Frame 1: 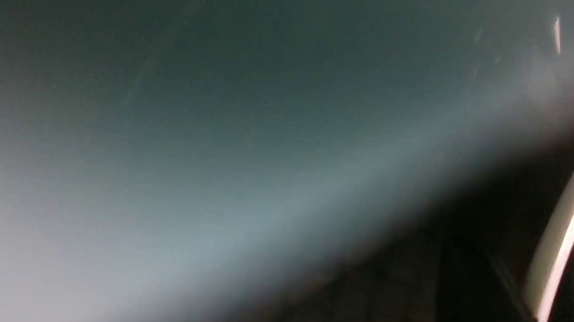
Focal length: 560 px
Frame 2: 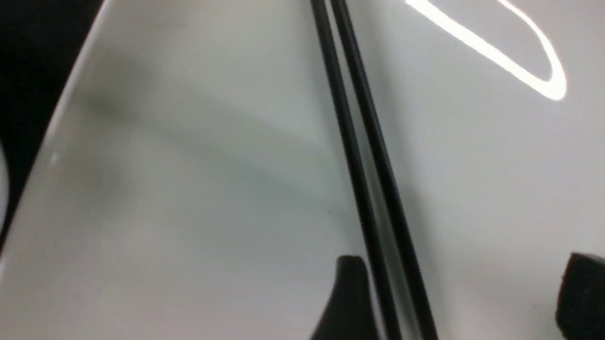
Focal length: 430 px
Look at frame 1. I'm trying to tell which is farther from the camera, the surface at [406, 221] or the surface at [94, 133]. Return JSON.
{"value": "surface at [406, 221]"}
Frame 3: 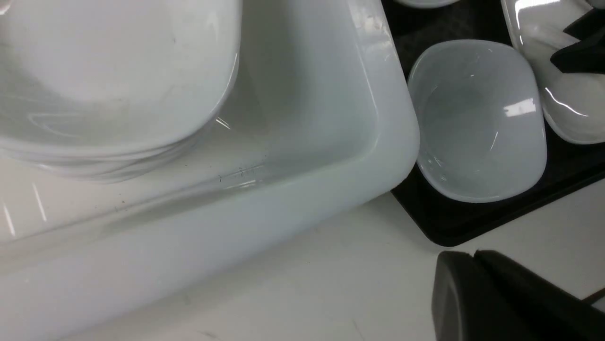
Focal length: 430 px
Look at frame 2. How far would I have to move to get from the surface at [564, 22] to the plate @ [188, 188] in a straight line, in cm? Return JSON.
{"value_cm": 16.0}
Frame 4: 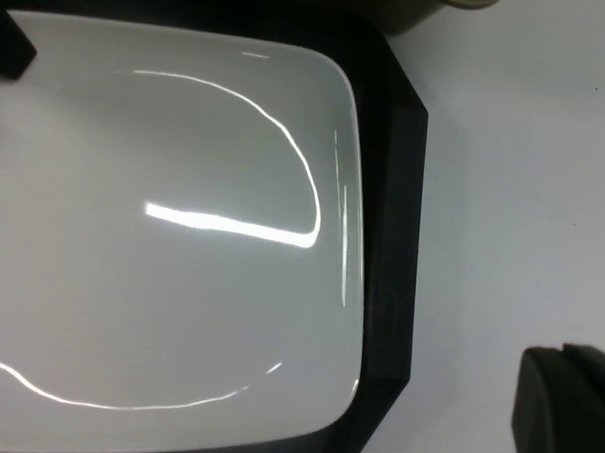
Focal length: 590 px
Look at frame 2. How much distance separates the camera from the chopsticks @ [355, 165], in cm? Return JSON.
{"value_cm": 17.4}
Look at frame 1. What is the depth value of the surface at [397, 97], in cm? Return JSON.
{"value_cm": 11.5}
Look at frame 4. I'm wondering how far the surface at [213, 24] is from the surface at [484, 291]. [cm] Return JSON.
{"value_cm": 25.1}
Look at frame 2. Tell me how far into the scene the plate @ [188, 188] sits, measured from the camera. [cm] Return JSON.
{"value_cm": 17.0}
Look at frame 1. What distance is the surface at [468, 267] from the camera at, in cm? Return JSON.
{"value_cm": 10.2}
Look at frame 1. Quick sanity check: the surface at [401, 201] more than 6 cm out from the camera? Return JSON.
{"value": true}
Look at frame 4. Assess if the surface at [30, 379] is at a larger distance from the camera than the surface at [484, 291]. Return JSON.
{"value": false}
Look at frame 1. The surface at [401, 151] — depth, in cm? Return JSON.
{"value_cm": 11.8}
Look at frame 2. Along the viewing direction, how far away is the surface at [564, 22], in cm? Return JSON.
{"value_cm": 16.7}
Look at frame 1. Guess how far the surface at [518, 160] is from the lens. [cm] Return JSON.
{"value_cm": 12.8}
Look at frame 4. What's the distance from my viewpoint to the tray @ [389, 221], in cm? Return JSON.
{"value_cm": 35.5}
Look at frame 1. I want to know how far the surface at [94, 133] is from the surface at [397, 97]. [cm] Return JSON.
{"value_cm": 5.9}
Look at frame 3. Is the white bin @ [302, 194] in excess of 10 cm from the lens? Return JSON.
{"value": true}
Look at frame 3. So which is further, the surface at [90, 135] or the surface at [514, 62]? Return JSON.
{"value": "surface at [514, 62]"}
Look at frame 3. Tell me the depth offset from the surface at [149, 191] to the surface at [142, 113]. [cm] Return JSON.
{"value_cm": -10.8}
